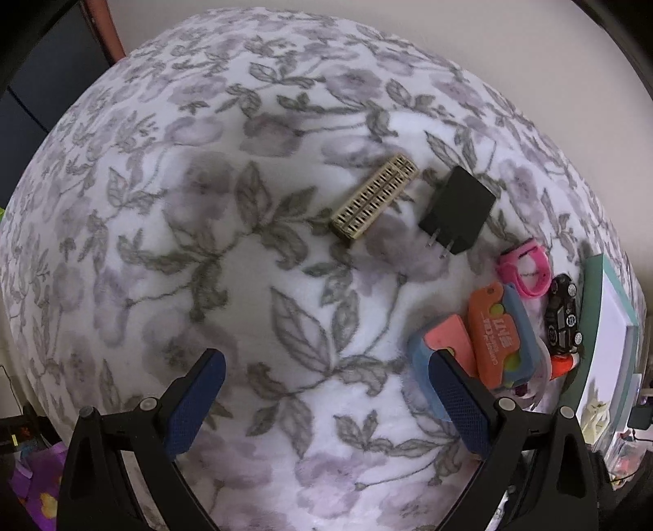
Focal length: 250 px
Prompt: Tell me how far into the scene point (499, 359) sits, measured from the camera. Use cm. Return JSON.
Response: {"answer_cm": 11.3}

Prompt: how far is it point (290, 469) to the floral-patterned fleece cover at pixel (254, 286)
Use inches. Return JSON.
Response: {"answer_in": 4.9}

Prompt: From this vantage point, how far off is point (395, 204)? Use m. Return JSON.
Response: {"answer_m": 0.168}

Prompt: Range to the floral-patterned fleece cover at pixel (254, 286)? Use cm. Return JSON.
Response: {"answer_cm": 15.0}

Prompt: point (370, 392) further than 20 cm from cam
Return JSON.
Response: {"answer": false}

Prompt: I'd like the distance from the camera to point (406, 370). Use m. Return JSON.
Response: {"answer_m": 0.147}

